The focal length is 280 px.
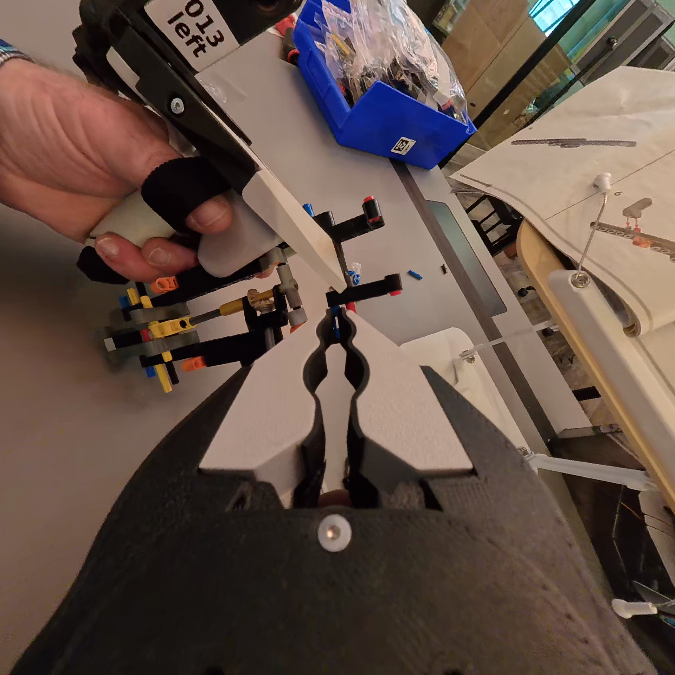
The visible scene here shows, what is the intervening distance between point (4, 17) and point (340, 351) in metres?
0.43

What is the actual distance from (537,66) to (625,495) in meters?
3.89

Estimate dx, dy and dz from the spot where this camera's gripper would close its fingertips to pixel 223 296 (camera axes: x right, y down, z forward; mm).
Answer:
(-103, -22, 102)

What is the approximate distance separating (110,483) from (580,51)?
17.667 ft

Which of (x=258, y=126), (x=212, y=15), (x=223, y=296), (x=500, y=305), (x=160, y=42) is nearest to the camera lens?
(x=160, y=42)

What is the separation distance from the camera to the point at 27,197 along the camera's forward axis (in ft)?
0.48

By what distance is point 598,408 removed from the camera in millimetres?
2108

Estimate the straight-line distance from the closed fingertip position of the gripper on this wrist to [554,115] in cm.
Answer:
33.7

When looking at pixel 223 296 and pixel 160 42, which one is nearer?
pixel 160 42

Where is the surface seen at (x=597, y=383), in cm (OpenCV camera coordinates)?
(20.0, 3.5, 21.8)

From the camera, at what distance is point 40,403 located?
0.551 ft

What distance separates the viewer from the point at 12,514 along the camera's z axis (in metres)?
0.15

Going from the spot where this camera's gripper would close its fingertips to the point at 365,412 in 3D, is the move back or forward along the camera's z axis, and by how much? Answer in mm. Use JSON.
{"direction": "back", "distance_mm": 75}

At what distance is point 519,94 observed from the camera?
113.33 inches

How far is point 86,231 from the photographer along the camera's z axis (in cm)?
16.7

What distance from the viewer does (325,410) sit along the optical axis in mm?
261

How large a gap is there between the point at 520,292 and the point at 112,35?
2.70 meters

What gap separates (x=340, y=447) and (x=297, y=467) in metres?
0.20

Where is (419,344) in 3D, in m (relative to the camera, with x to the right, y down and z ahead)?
(0.105, 0.009, 0.361)

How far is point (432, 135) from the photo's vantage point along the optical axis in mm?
513

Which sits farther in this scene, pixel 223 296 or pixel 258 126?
pixel 258 126

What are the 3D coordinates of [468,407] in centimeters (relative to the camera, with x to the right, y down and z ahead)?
(3.7, 2.0, 7.9)

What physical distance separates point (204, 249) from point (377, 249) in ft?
0.96

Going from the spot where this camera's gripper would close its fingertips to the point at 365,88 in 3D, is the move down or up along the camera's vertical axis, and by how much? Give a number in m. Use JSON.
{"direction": "up", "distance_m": 0.366}

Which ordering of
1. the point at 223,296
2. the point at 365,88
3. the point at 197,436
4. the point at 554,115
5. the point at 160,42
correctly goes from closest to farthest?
1. the point at 197,436
2. the point at 160,42
3. the point at 223,296
4. the point at 554,115
5. the point at 365,88

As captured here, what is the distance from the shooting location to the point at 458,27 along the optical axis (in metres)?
2.53

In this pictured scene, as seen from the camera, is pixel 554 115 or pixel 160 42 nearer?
pixel 160 42
